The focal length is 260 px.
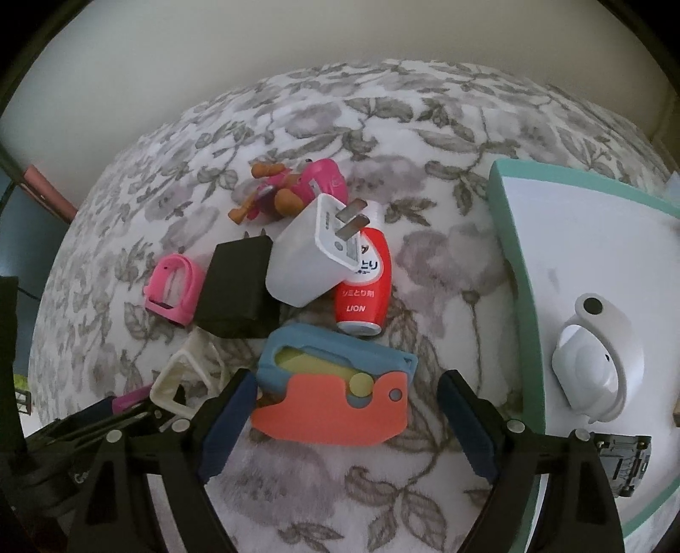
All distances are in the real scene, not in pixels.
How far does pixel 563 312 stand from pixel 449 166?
0.12m

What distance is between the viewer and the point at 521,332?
0.338ft

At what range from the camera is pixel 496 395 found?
0.10 metres

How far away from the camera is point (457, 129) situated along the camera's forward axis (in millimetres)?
167

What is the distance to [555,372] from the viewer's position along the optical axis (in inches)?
3.67

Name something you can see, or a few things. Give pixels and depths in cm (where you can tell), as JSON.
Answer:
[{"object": "white case", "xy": [595, 370]}, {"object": "cream comb guard", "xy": [187, 374]}, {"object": "white charger", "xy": [306, 260], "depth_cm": 10.6}, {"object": "teal-rimmed white tray", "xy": [523, 298], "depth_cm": 9.8}, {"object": "pink wristband", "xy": [170, 294], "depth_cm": 16.8}, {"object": "black charger", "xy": [238, 289], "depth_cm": 12.1}]

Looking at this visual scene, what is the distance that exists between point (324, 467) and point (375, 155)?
20.1 cm

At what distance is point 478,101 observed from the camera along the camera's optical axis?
0.591ft

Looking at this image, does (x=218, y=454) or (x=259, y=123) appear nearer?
(x=218, y=454)

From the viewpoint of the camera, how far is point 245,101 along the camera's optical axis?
277 mm

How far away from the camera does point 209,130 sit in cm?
26.6

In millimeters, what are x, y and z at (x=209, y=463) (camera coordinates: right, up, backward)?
(-41, -50, -61)

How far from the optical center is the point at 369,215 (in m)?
0.14

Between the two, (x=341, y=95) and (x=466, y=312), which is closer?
(x=466, y=312)

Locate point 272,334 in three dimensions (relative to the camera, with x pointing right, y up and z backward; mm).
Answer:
(-33, -16, -115)

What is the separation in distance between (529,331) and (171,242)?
26.1 cm

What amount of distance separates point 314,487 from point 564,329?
5.62 inches

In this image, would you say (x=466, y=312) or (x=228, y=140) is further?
(x=228, y=140)
